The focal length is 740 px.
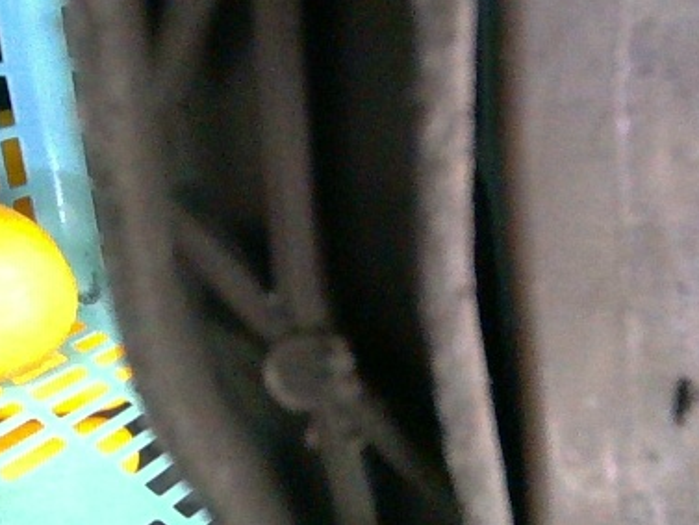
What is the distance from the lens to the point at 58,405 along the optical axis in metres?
0.29

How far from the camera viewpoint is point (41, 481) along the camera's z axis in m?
0.26

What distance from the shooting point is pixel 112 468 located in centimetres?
26.4

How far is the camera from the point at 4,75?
0.985 ft

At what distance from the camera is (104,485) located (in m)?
0.26

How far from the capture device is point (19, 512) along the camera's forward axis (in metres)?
0.25

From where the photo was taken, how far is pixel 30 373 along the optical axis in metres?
0.30

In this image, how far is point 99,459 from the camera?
0.27m

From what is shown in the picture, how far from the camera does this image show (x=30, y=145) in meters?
0.31
